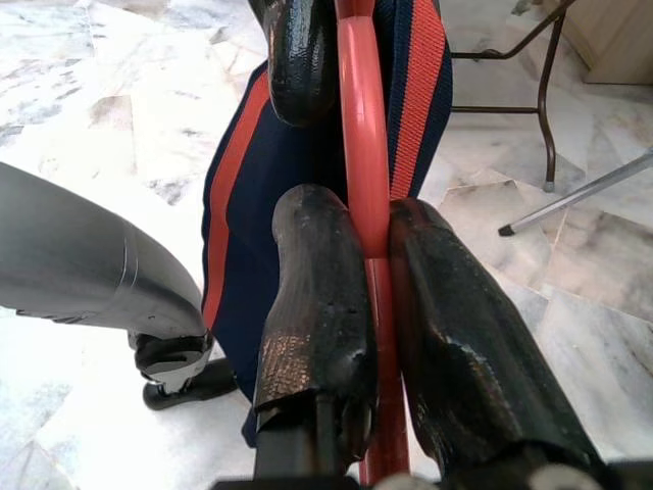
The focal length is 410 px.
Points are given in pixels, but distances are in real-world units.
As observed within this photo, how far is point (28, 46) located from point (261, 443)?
168.3 cm

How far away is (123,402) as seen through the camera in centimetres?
74.5

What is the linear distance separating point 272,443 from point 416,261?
37mm

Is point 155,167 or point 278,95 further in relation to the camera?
point 155,167

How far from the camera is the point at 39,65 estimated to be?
1.251 metres

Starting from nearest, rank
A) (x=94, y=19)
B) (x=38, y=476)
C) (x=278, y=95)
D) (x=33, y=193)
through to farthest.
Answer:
(x=278, y=95), (x=33, y=193), (x=38, y=476), (x=94, y=19)

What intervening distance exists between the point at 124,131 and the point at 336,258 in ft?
4.038

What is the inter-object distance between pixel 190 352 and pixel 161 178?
2.291 feet

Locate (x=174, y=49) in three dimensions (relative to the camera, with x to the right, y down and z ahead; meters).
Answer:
(-0.497, -0.628, 1.332)

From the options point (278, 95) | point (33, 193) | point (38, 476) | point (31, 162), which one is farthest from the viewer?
point (31, 162)

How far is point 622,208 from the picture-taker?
1080mm

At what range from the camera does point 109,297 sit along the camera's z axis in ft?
1.046

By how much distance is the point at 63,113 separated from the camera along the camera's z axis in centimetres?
114.7

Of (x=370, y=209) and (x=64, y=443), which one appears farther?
(x=64, y=443)

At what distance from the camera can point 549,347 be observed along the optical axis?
0.863 m

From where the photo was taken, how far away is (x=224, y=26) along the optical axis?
1.420 meters

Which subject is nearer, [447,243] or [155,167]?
[447,243]

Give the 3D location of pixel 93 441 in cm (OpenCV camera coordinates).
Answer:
(-40.5, 34.7, 70.7)

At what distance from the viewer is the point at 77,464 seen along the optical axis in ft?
2.252

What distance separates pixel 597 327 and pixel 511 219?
12.05 inches

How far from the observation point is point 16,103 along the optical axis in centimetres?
115.5

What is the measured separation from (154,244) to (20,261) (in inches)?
4.74

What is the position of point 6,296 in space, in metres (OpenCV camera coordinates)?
(-0.206, 0.035, 0.262)
